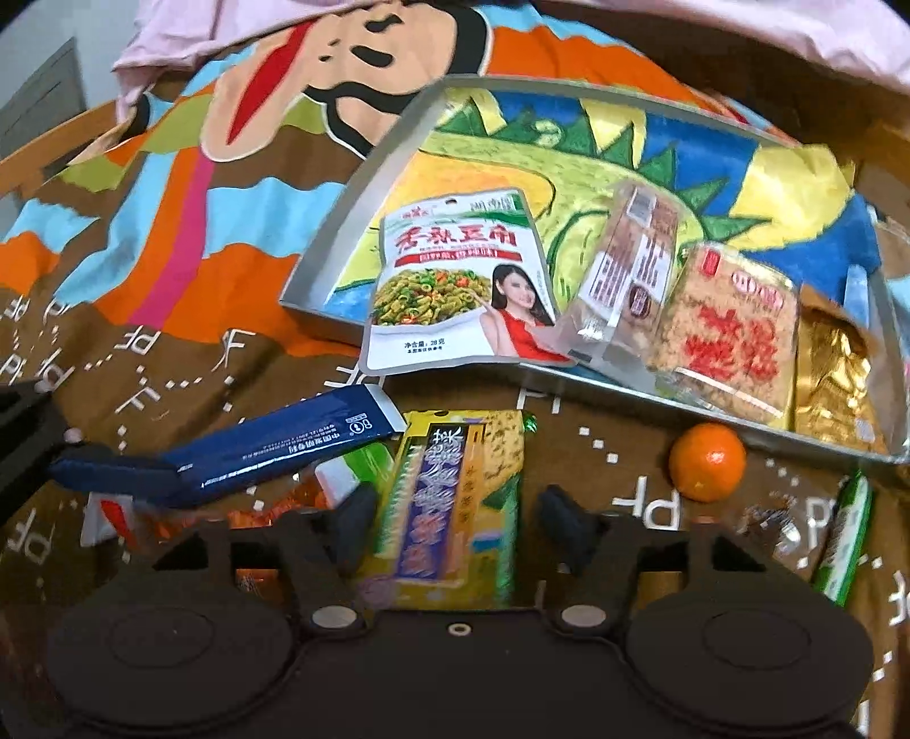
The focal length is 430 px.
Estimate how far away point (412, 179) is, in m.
0.284
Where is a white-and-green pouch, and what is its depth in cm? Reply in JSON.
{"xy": [455, 279], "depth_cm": 20.5}
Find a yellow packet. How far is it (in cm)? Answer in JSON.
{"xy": [455, 501], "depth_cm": 15.1}
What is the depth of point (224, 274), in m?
0.256
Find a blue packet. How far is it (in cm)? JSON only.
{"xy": [273, 448], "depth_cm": 17.9}
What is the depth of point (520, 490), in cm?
15.5
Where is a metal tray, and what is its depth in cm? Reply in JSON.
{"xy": [336, 239], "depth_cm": 25.0}
